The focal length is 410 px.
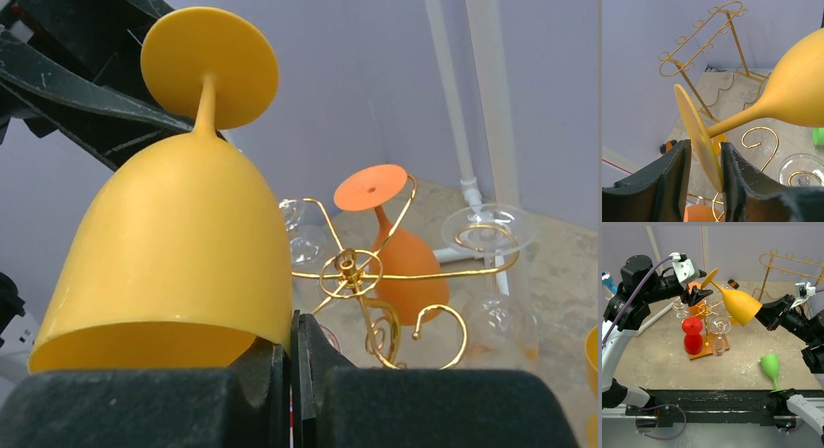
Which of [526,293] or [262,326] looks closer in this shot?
[262,326]

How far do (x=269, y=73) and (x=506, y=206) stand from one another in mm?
238

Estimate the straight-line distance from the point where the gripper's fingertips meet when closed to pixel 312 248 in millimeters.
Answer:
270

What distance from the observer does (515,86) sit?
0.660 m

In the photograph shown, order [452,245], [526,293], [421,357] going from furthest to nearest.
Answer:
[421,357], [526,293], [452,245]

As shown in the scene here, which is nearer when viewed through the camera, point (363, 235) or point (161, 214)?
point (161, 214)

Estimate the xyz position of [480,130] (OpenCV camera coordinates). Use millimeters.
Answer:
(345, -178, 771)

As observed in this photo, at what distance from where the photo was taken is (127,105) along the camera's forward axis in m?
0.202

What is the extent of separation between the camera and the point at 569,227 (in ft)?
2.321

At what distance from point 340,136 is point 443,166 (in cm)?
24.6

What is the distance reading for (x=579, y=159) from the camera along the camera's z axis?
0.639 m

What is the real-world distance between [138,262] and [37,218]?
0.728 meters

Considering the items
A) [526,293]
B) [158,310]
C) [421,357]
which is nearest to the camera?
[158,310]

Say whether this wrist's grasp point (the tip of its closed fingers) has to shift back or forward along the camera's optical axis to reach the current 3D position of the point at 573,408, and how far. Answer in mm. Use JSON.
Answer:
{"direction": "forward", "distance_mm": 340}

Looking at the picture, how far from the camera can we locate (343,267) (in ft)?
1.148

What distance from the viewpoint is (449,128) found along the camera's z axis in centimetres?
82.4

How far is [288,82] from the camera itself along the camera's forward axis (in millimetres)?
863

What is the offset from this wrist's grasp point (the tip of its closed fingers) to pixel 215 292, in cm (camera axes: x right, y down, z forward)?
(-1.9, -1.1, -4.5)

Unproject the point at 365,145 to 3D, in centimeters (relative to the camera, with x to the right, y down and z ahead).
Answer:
(16.7, -19.5, 102.1)

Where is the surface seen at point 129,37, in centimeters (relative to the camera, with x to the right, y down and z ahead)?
(-10.9, -11.9, 25.9)

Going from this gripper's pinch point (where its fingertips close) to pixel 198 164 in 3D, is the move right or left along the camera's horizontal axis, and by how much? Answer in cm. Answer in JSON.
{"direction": "left", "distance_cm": 2.9}

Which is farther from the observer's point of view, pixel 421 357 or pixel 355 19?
pixel 355 19

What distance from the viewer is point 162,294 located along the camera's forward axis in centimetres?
9.8

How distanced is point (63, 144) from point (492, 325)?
0.699 metres

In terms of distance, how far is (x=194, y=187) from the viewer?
0.120 meters

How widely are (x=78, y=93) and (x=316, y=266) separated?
276 mm

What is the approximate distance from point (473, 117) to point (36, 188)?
795 mm
